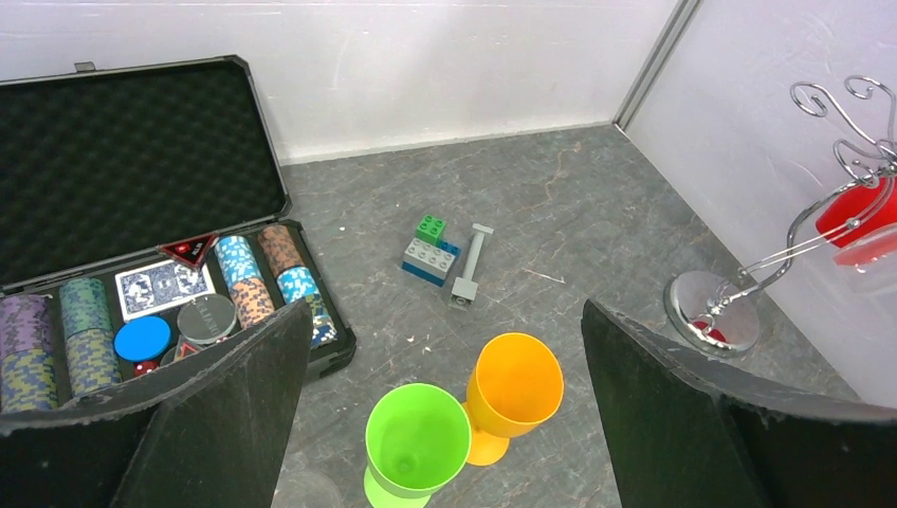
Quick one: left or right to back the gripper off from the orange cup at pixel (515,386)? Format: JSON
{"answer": "left"}
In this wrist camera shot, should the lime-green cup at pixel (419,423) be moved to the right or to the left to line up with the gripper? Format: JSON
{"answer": "right"}
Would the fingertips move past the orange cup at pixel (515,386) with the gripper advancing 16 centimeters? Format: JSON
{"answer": true}
